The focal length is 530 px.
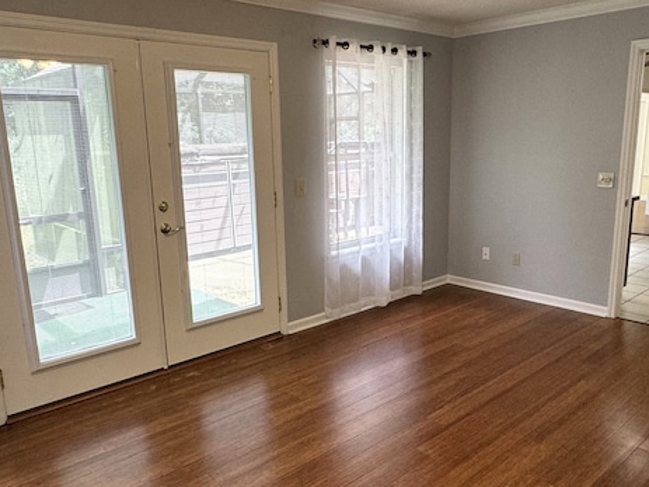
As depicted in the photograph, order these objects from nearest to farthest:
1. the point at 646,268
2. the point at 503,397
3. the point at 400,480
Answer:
the point at 400,480 < the point at 503,397 < the point at 646,268

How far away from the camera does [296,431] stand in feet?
8.77

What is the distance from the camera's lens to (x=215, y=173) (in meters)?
3.45

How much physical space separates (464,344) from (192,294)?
1923 millimetres

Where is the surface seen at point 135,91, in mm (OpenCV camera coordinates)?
(-1064, -853, 3031)

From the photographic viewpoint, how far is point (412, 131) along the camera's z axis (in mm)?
4536

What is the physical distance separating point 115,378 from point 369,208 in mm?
2256

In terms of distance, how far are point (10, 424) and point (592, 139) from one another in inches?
170

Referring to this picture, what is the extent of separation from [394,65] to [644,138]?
6446 mm

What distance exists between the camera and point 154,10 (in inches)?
121

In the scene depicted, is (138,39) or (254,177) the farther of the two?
(254,177)

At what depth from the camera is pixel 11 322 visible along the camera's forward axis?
2.79 meters

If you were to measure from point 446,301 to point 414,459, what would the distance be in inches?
98.3

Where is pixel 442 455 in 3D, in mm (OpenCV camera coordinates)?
(551, 988, 2425)

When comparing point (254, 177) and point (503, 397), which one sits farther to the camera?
point (254, 177)

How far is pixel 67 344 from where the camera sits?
119 inches

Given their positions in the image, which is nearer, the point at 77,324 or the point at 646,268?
the point at 77,324

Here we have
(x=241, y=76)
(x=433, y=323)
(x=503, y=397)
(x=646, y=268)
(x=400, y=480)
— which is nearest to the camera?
(x=400, y=480)

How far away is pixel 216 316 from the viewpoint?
363 centimetres

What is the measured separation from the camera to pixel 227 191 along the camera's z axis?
3.53 metres

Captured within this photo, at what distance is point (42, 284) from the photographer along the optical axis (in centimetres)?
286

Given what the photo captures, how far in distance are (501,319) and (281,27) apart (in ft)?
9.10

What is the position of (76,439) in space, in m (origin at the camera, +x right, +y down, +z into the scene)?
(-1.24, 0.98, 2.66)
